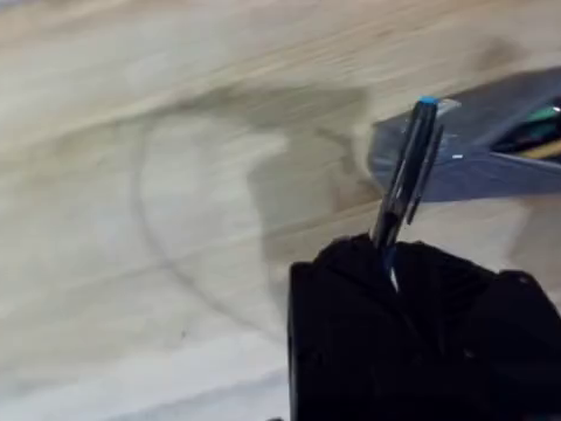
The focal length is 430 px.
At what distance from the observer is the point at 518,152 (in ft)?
1.20

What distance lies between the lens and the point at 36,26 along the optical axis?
0.38 metres

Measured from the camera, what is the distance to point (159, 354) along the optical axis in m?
0.42

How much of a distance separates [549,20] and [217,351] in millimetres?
438

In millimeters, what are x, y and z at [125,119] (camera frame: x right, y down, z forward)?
(-141, -83, 390)

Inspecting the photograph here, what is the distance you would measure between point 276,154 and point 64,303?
0.821 feet

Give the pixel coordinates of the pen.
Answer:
(410, 176)

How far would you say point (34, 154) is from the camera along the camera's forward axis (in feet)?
1.29

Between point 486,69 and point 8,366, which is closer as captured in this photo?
point 486,69

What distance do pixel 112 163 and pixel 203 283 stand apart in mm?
142

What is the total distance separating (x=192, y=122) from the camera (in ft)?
1.28

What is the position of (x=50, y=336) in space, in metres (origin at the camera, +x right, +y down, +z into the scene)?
(-0.226, 0.124, 0.417)

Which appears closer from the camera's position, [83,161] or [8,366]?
[83,161]

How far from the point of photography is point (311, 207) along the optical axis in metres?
0.41

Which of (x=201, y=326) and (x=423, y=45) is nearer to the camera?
(x=423, y=45)

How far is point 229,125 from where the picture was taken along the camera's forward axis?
1.288ft

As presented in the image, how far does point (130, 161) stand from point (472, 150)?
11.47 inches

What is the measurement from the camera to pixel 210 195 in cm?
40.1
